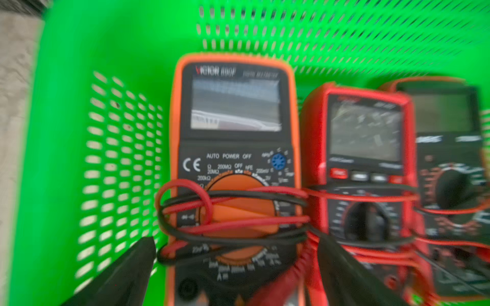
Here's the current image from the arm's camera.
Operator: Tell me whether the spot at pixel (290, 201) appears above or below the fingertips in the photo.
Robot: The spot at pixel (290, 201) appears above the fingertips in the photo.
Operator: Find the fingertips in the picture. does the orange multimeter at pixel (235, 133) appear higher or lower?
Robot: In the picture, the orange multimeter at pixel (235, 133) appears higher than the fingertips.
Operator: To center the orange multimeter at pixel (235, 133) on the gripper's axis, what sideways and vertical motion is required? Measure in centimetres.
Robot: Go 0.2 cm left and 4.9 cm up.
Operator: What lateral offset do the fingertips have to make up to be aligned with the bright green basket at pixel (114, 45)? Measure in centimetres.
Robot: Approximately 7.2 cm left.
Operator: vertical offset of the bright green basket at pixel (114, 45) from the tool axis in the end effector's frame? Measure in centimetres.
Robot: Shift 9.4 cm up.
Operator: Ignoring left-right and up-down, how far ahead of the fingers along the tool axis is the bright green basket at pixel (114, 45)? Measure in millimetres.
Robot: Still 53 mm.
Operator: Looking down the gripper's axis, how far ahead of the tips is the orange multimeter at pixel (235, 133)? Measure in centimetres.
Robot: 3.5 cm ahead.
